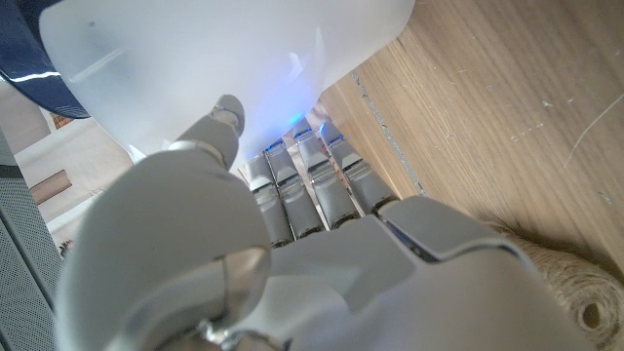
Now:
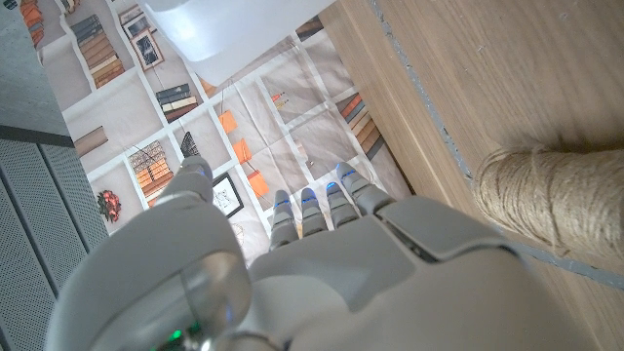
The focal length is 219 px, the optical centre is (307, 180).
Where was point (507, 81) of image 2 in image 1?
[472, 167]
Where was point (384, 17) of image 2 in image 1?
[360, 81]
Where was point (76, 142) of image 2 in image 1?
[33, 189]
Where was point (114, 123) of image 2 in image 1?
[78, 166]
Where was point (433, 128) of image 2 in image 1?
[408, 179]
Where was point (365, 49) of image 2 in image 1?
[342, 98]
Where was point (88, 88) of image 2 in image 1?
[46, 128]
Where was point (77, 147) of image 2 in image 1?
[34, 194]
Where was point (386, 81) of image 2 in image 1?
[363, 129]
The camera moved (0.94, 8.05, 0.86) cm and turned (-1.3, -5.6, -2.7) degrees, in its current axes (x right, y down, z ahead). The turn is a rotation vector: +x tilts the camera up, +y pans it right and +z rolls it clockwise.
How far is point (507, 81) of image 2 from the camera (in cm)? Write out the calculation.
In image 1: (472, 167)
Lens distortion: small, but non-square pixels can throw off triangulation
Depth by eye: about 21.5 cm
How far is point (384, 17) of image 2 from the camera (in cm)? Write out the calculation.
In image 1: (360, 81)
Lens distortion: small, but non-square pixels can throw off triangulation
Depth by eye: about 34.5 cm
